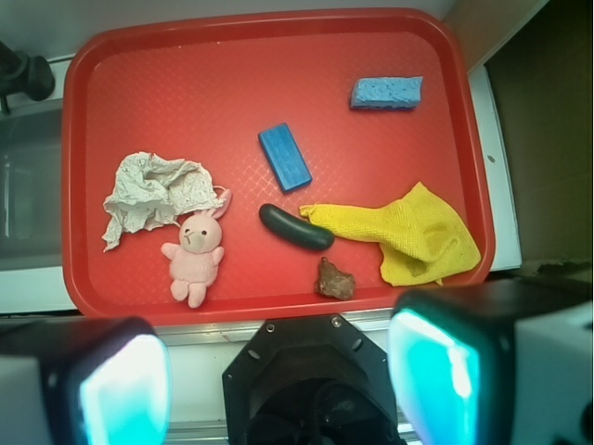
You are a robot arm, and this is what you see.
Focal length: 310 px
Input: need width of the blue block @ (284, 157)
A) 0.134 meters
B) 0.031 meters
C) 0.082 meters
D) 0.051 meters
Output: B
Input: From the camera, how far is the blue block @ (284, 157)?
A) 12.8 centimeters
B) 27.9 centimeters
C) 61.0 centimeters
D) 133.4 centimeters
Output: B
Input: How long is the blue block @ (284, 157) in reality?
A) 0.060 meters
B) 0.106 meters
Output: A
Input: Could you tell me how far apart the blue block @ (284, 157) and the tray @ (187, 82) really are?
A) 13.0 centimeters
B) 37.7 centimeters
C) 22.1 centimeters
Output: A
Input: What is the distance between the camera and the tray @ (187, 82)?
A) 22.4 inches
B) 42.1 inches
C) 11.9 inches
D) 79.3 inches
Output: C
